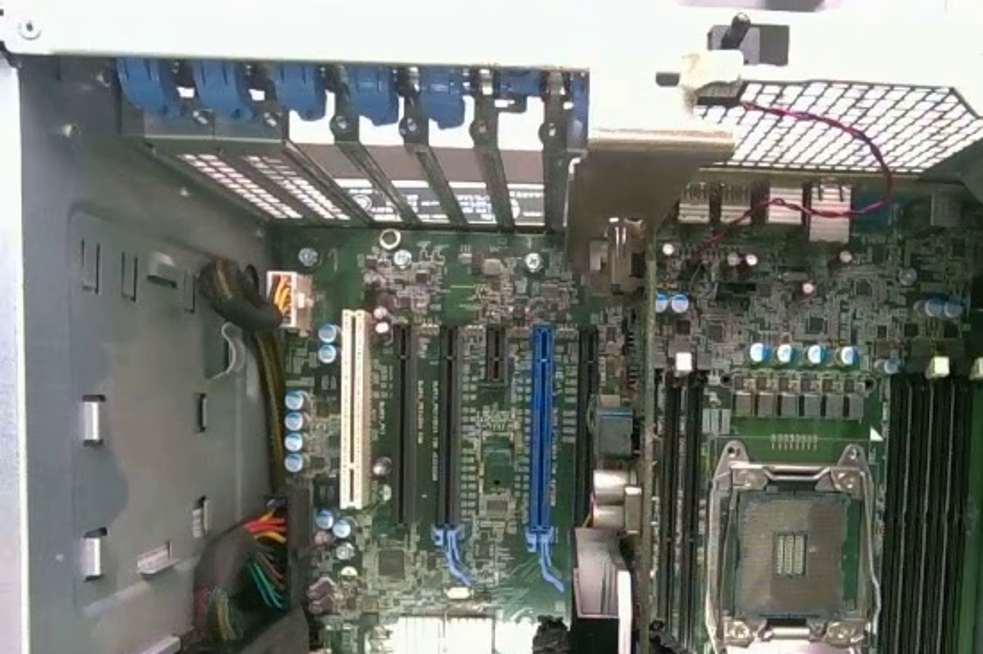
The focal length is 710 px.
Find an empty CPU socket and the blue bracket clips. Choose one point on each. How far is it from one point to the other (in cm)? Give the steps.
Empty CPU socket: pixel (785, 549), depth ~ 32.2 cm
Blue bracket clips: pixel (358, 93), depth ~ 19.0 cm
Difference in the image plane ~ 21.4 cm
Depth difference = 32.2 - 19.0 = 13.2 cm
Distance = sqrt(difference in the image plane**2 + depth difference**2) = sqrt(21.4**2 + 13.2**2) = 25.1 cm
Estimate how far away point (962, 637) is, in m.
0.33
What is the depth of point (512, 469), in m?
0.32
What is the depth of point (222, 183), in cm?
24.4
